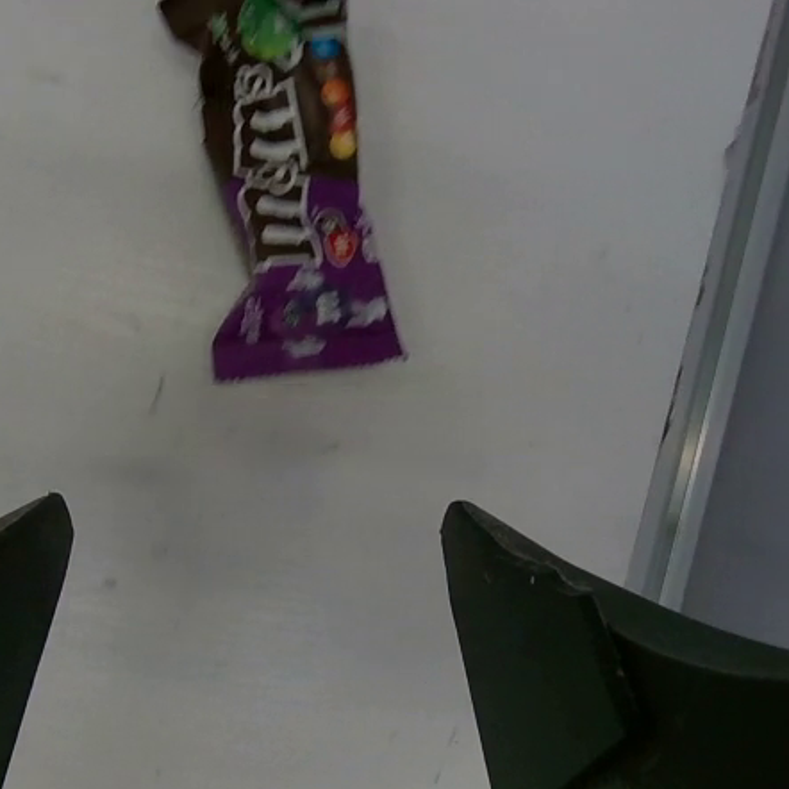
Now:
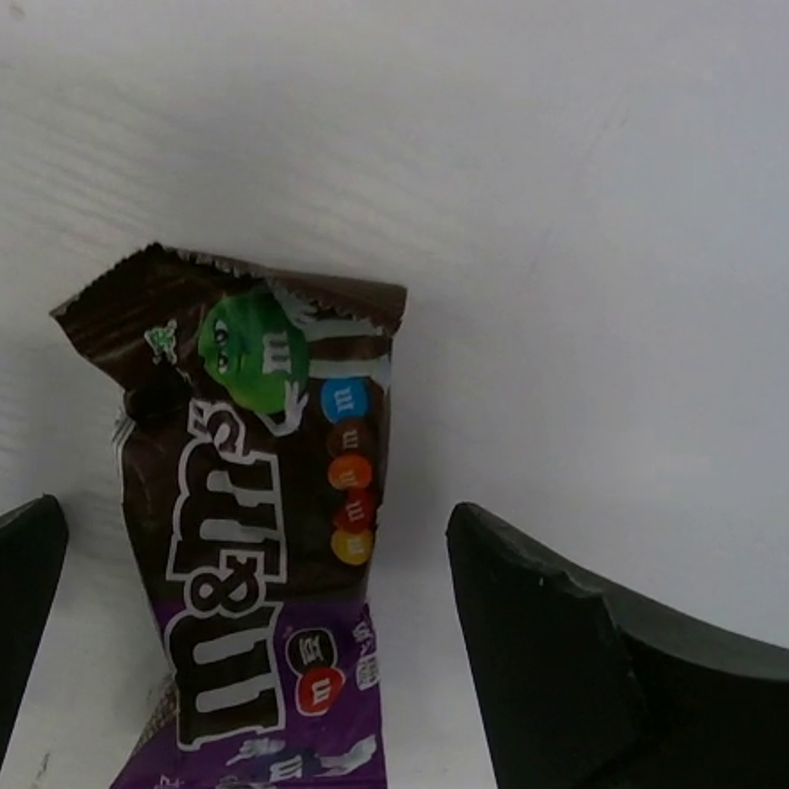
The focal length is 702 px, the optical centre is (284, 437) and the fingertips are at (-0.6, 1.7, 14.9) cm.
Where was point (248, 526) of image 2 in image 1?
[279, 142]
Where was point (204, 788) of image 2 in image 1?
[277, 337]
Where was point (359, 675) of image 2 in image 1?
[364, 252]
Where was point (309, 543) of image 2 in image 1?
[317, 139]
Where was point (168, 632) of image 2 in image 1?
[240, 197]
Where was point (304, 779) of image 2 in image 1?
[342, 325]
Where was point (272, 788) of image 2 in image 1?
[322, 341]
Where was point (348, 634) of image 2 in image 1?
[353, 214]
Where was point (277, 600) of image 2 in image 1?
[305, 175]
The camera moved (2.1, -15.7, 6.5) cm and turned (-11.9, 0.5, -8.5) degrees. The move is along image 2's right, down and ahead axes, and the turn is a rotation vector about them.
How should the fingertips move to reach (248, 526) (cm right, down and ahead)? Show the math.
Match in image 1: (279, 142)
Lens distortion: small
Corrected for the turn = (279, 142) rotated by (11.9, -0.5, 8.5) degrees = (333, -46)
Parallax in y = -46 - 526 = -572 px
Pixels from centre = -46 - 437 = -483 px
Depth = (focal length * move down - pixels from centre * move ahead) / parallax = (702 * (-15.7) - (-483) * 6.5) / (-572) = (-11021.4 - (-3139.5)) / (-572) = -7881.9 / (-572) = 13.8 cm
Right of the camera = (x - centre x) * depth / focal length = (248 - 284) * 13.8 / 702 = -0.7 cm
Down from the camera = (y - centre y) * depth / focal length = (526 - 437) * 13.8 / 702 = 1.7 cm
Offset = (right, down, depth) - fingertips = (-0.7, 1.7, 13.8) - (-0.6, 1.7, 14.9) = (-0.1, 0.0, -1.1) cm
Between the fingers? yes
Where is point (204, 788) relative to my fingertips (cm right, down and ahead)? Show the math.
Match in image 1: (277, 337)
Lens distortion: small
Corrected for the turn = (277, 337) rotated by (11.9, -0.5, 8.5) degrees = (297, 182)
Parallax in y = 182 - 788 = -606 px
Pixels from centre = 182 - 437 = -255 px
Depth = (focal length * move down - pixels from centre * move ahead) / parallax = (702 * (-15.7) - (-255) * 6.5) / (-606) = (-11021.4 - (-1657.5)) / (-606) = -9363.9 / (-606) = 15.5 cm
Right of the camera = (x - centre x) * depth / focal length = (204 - 284) * 15.5 / 702 = -1.8 cm
Down from the camera = (y - centre y) * depth / focal length = (788 - 437) * 15.5 / 702 = 7.8 cm
Offset = (right, down, depth) - fingertips = (-1.8, 7.8, 15.5) - (-0.6, 1.7, 14.9) = (-1.2, 6.1, 0.6) cm
Between the fingers? no
